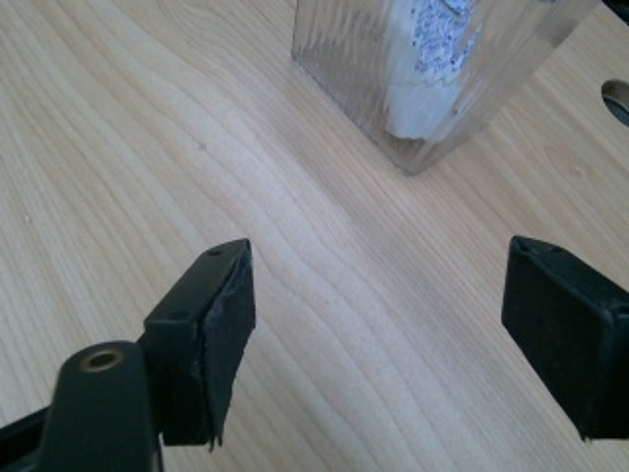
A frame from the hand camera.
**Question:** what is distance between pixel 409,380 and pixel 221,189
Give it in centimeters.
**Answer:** Approx. 11.5cm

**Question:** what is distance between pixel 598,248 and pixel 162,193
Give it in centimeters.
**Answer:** Approx. 22.5cm

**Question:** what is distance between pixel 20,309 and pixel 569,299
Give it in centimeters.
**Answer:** Approx. 17.2cm

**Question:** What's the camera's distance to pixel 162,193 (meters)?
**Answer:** Approx. 0.188m

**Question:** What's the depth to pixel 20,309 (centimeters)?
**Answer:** Approx. 15.8cm

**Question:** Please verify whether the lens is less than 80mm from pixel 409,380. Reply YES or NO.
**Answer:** NO

